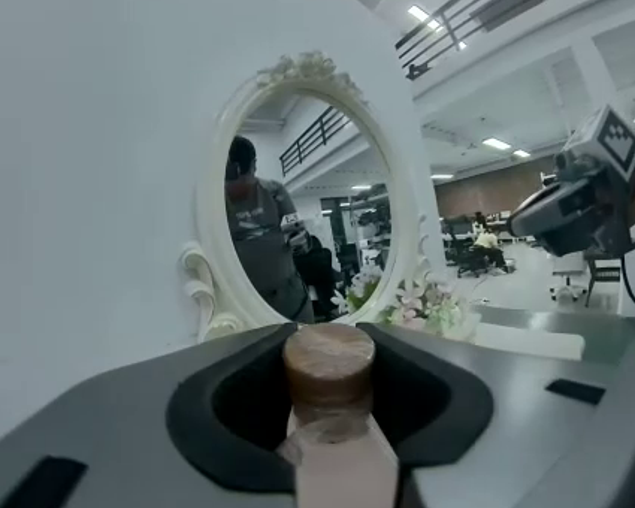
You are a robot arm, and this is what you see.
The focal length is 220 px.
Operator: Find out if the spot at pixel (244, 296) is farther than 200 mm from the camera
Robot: Yes.
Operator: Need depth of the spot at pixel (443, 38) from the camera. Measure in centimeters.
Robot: 182.7 cm.
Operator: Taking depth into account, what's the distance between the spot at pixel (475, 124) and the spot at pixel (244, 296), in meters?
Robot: 4.614 m.
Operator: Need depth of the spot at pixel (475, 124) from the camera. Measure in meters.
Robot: 3.056 m.
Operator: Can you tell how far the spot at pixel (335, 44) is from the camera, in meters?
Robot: 0.491 m.
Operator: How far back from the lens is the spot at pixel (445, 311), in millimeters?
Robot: 457 mm.
